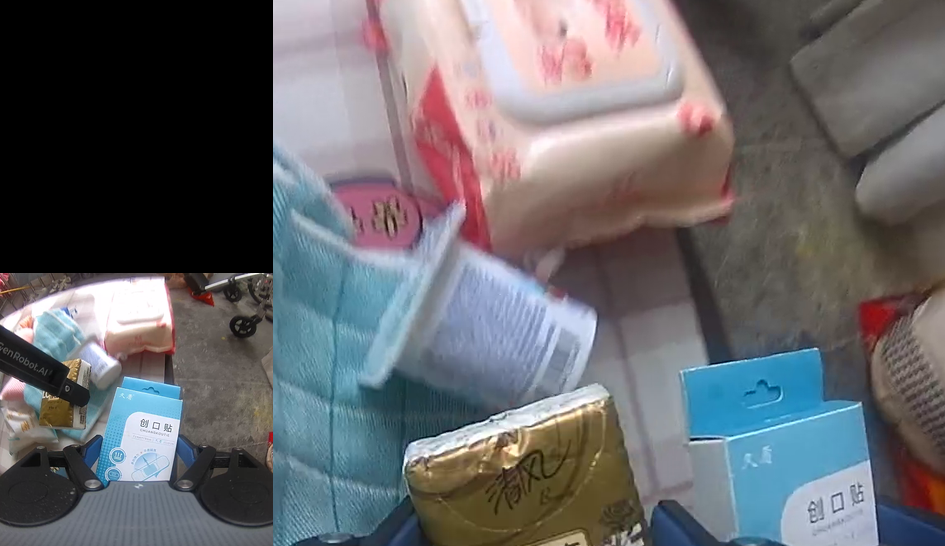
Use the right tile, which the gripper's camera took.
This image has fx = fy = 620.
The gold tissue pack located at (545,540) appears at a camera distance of 116 mm.
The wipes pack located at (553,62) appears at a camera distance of 228 mm.
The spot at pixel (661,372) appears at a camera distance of 271 mm.
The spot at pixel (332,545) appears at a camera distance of 89 mm.
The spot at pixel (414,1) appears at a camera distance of 219 mm.
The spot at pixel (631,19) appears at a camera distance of 244 mm.
